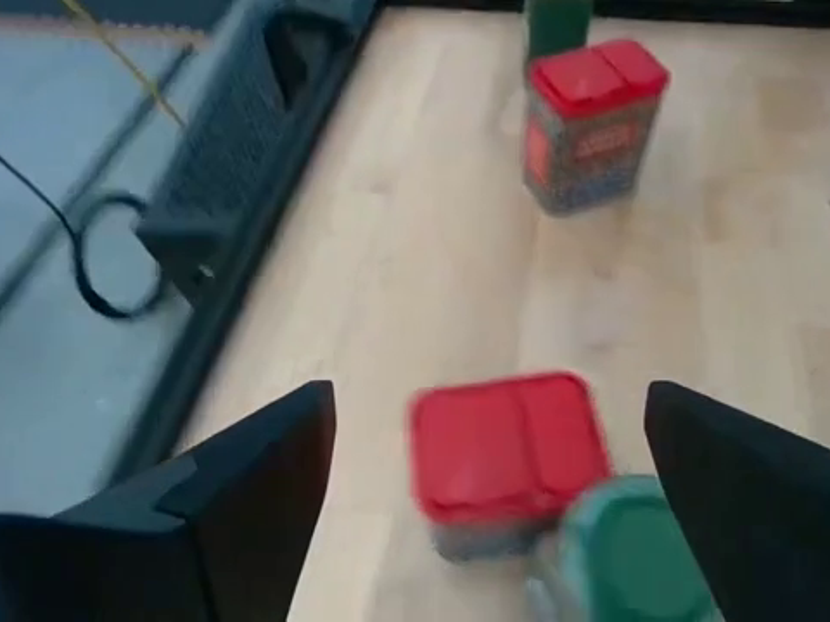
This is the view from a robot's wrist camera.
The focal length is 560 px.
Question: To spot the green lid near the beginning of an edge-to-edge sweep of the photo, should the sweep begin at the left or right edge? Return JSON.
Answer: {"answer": "right"}

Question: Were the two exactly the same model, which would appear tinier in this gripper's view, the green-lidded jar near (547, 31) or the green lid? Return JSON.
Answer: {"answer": "the green-lidded jar"}

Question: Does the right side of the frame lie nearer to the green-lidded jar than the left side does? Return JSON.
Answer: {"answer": "yes"}

